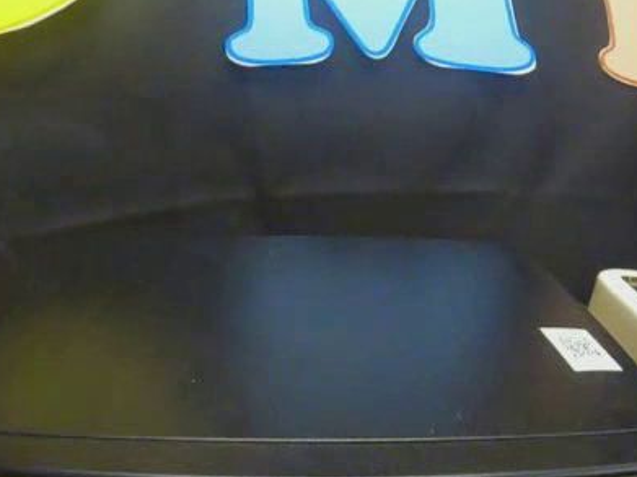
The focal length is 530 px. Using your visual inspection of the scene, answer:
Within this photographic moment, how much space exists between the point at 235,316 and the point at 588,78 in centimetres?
63.0

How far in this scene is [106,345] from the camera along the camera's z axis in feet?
0.668

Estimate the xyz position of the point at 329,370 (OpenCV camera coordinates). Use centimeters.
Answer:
(0.5, 5.6, 18.9)

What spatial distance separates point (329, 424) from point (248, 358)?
0.052 metres

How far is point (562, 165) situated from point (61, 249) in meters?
0.612

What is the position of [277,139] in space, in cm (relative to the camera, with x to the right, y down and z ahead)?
(-4.0, -12.3, 54.9)

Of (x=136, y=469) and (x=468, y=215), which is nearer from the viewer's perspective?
(x=136, y=469)

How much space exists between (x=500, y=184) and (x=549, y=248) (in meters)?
0.127

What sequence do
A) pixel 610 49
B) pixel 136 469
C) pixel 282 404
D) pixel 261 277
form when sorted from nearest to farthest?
1. pixel 136 469
2. pixel 282 404
3. pixel 261 277
4. pixel 610 49

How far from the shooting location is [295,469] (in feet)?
0.445

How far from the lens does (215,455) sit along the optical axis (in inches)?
5.47

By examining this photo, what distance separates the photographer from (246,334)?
0.217 meters

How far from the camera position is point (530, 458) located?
0.477 feet

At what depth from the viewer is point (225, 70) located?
0.513 metres

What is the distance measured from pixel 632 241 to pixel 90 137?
72.5cm

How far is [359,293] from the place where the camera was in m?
0.264

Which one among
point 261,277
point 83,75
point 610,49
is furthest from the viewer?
point 610,49

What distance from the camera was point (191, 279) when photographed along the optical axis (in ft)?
0.910

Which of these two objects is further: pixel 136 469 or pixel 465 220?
pixel 465 220

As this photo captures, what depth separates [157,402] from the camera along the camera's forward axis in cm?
16.3

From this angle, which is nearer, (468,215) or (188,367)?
(188,367)

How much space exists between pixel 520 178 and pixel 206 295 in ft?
1.639

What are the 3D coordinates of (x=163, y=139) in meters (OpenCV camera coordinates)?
(-0.151, -0.123, 0.516)
